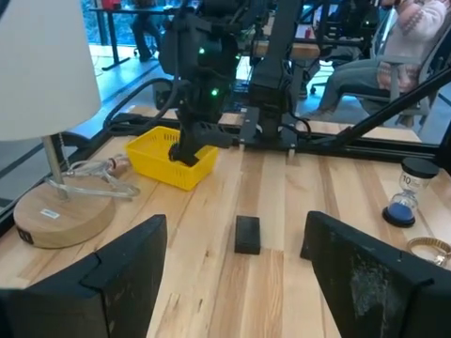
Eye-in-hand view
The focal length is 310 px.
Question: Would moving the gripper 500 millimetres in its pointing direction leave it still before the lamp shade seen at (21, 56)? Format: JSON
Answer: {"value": false}

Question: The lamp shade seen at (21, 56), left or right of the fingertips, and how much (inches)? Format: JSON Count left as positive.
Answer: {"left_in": 7.9}

